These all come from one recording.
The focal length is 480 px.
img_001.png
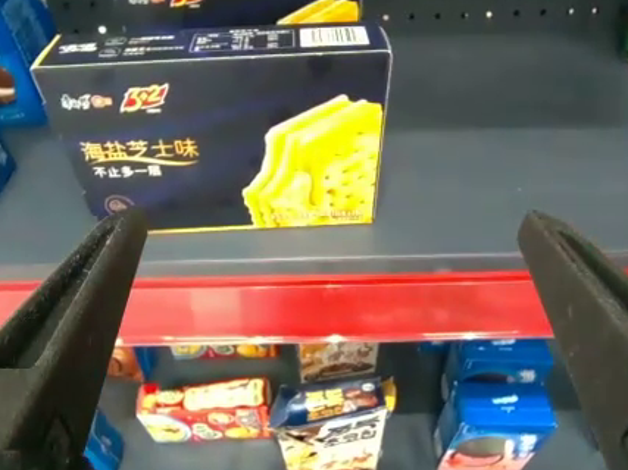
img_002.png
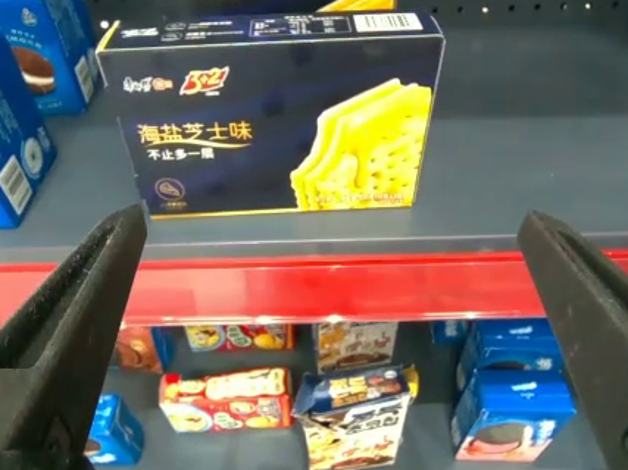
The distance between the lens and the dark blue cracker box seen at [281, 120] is twenty-five centimetres.
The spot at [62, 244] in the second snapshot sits twenty-eight centimetres from the camera.
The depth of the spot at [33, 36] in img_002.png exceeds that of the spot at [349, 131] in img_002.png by ten centimetres.
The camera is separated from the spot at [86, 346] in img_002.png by nine centimetres.
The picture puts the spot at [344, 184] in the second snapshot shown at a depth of twenty-eight centimetres.
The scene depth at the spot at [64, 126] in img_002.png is thirty-seven centimetres.
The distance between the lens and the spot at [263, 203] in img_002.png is twenty-nine centimetres.
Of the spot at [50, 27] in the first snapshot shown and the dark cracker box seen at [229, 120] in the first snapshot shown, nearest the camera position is the dark cracker box seen at [229, 120] in the first snapshot shown.
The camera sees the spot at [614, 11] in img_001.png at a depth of forty-seven centimetres.
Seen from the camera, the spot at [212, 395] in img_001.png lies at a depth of fifty-six centimetres.
